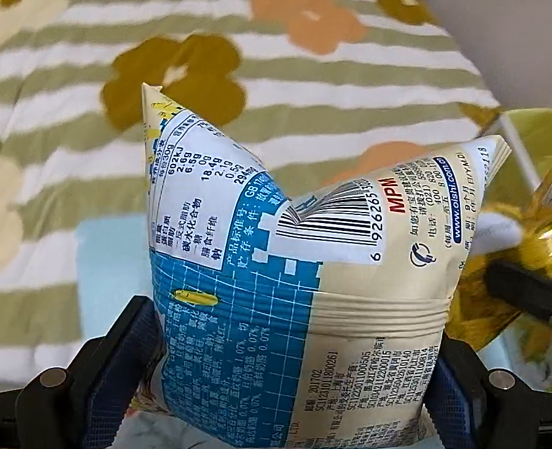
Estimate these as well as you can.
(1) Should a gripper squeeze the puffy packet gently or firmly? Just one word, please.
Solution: Gently
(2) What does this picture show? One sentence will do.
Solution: It shows a puffy printed packet between two dark gripper fingers, above a striped cloth with a flower pattern.
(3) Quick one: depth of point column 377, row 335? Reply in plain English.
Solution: Maybe 7.6 cm.
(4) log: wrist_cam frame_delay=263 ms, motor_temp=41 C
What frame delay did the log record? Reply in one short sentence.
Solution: The log recorded a frame delay of 263 ms.
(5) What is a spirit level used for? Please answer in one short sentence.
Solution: A spirit level is used to check whether a surface is level or upright.
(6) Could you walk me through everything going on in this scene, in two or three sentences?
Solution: A puffy blue and cream packet covered in Chinese text, with a barcode near its top, sits between two dark gripper fingers. Beneath it is a cloth with green and white stripes and large flowers in mustard and orange. At the right edge, part of a shiny gold-coloured wrapper and a dark object can be seen.
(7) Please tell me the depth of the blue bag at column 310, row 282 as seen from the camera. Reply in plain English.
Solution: Looks like 7.7 cm.
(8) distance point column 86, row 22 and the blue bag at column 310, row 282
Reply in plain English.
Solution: About 79.2 cm apart.
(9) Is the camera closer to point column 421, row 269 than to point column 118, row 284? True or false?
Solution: True
